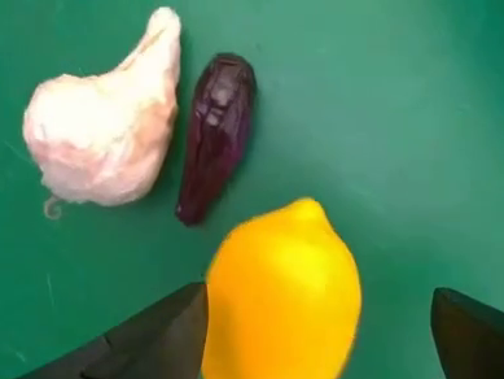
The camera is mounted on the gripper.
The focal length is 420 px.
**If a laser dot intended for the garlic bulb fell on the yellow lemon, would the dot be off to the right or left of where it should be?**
Right.

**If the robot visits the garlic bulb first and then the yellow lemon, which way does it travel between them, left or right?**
Right.

